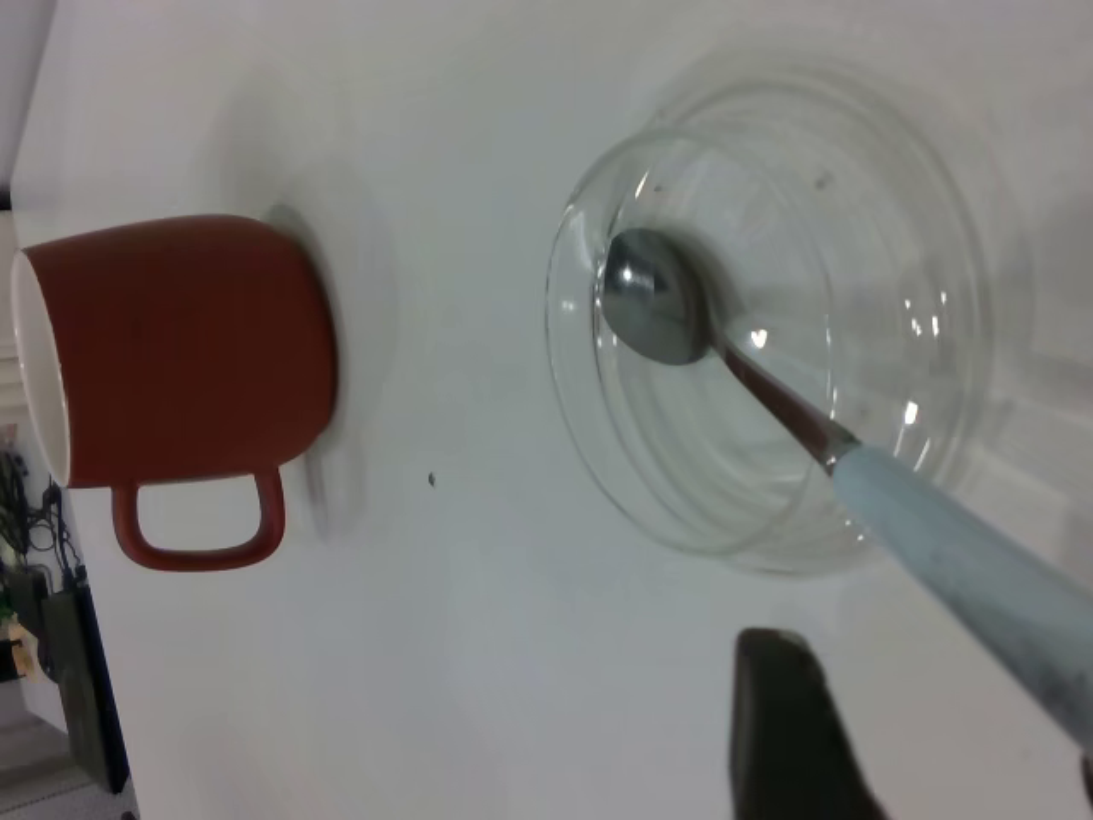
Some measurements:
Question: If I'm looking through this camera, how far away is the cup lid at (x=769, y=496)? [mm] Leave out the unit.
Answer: 202

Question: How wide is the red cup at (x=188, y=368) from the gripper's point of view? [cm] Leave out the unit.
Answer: 11

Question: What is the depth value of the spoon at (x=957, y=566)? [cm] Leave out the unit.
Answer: 12

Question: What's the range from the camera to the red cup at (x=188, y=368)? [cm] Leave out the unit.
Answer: 33

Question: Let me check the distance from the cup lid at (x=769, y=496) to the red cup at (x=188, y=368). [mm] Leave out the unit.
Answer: 202

